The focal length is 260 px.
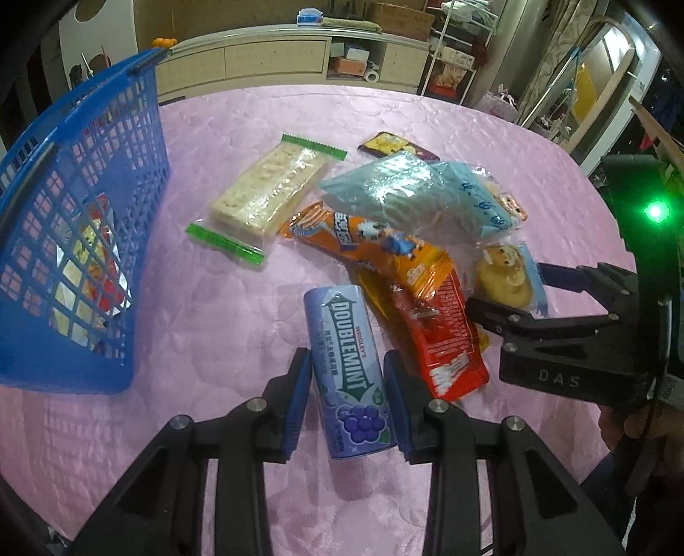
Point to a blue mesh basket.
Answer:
[77, 222]

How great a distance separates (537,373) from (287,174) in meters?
0.20

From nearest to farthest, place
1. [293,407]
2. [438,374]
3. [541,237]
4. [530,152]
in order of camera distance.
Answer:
[293,407] → [438,374] → [541,237] → [530,152]

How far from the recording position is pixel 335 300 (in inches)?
4.09

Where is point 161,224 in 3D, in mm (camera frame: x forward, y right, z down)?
(158, -140, -47)

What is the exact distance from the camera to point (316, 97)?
0.28 metres

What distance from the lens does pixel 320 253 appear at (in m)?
0.16

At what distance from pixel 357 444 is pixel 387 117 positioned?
333 millimetres

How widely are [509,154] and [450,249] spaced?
0.26 m

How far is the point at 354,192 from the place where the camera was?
16.3cm

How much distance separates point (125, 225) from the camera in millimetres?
136

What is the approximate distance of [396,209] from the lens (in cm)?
15.7

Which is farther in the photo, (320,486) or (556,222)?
(556,222)

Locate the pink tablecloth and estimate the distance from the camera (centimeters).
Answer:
(205, 307), 13.6 centimeters

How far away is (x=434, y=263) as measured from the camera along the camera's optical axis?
0.14 m

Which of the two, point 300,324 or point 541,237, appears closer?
point 300,324

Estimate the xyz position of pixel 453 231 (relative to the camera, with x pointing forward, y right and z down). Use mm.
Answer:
(191, 84, -44)

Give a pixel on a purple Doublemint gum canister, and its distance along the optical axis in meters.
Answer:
(349, 372), 0.088 meters

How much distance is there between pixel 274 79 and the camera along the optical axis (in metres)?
1.01
